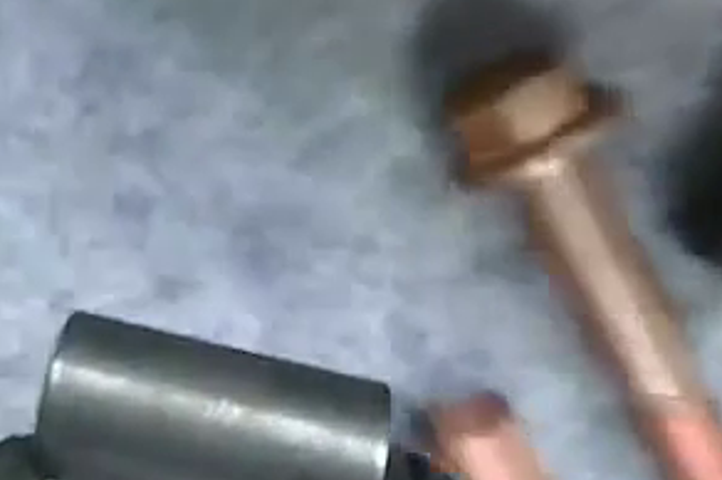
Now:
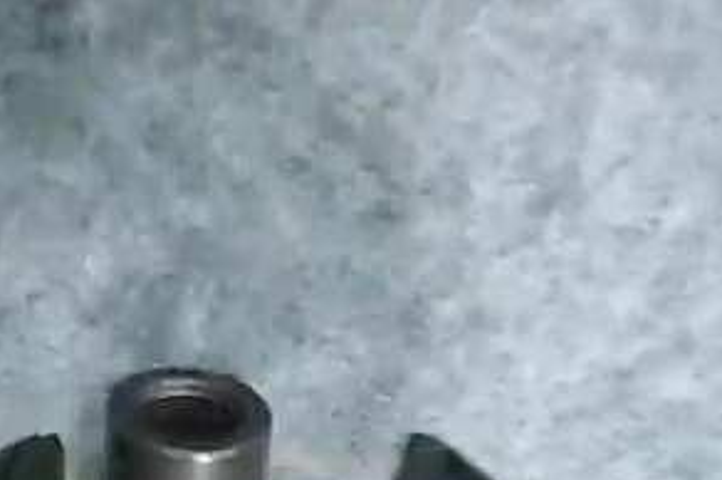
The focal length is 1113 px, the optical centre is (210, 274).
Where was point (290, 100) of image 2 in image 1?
out of view
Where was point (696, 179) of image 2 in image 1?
out of view
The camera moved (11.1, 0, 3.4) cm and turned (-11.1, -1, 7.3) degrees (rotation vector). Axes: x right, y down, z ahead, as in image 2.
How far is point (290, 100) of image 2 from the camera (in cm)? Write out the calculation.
Same point in image 1: out of view, so can't triangulate
Depth ≈ 11.2 cm
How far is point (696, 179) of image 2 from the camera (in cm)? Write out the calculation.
Same point in image 1: out of view, so can't triangulate
Depth ≈ 11.4 cm
